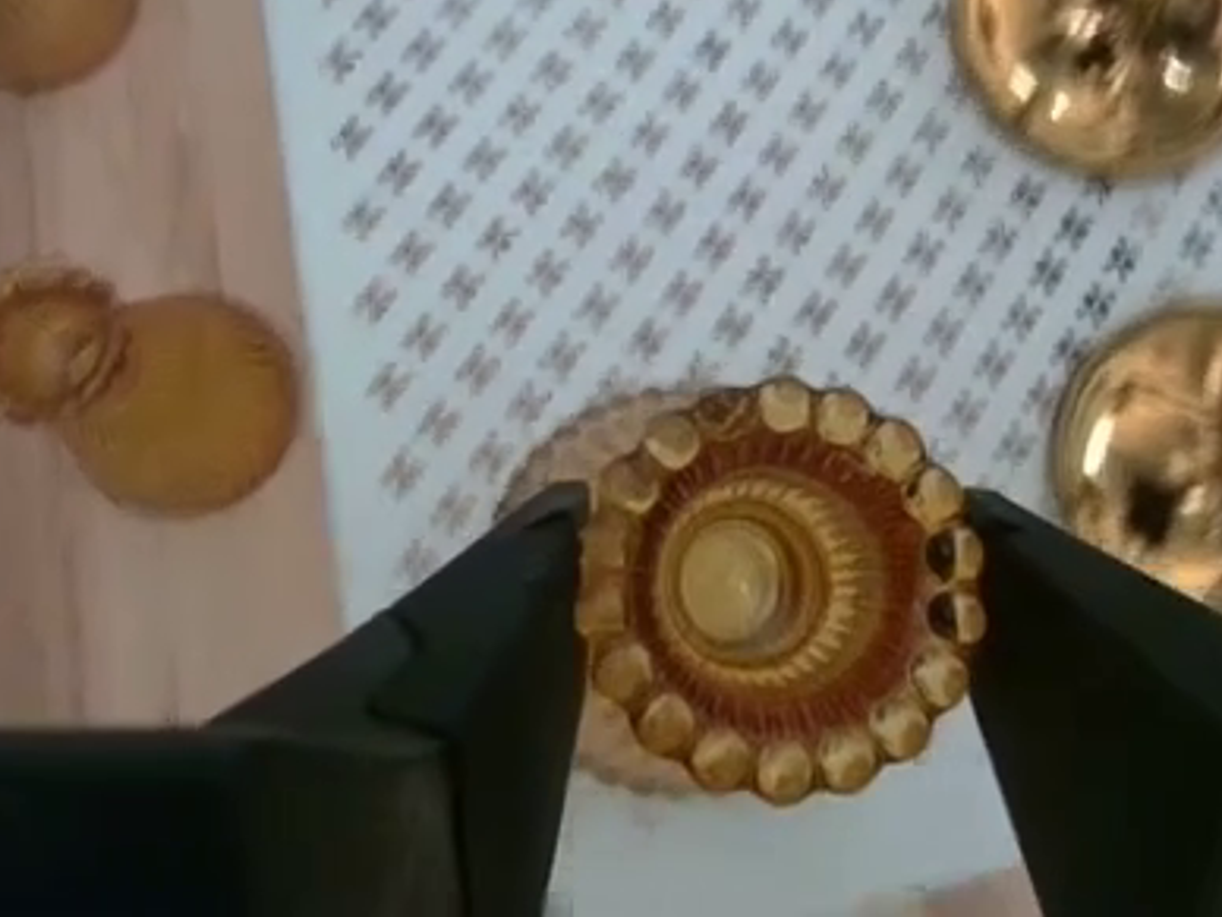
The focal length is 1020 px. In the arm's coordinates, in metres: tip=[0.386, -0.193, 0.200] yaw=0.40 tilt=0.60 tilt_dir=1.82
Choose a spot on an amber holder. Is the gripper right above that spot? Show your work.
Amber holder: pixel (770, 584)
Where the gripper would land: (773, 528)
Error right in the image ≈ -0.003 m
Error up in the image ≈ -0.006 m
Image right, in the arm's axes = (cos(yaw), sin(yaw)) = (cos(0.40), sin(0.40)) = (0.921, 0.389)
Image up, in the arm's axes = (-sin(yaw), cos(yaw)) = (-0.389, 0.921)
Move = error right · image right + error up · image up = -0.003 · (0.921, 0.389) + (-0.006) · (-0.389, 0.921) = (0.000, -0.007) m
Goal = tip + move = (0.386, -0.193) + (0.000, -0.007) = (0.386, -0.200) m
Distance to move = √(0.000² + (-0.007)²) = 0.007 m
Lined up (within 0.02 m)? 0.007 < 0.02, so yes
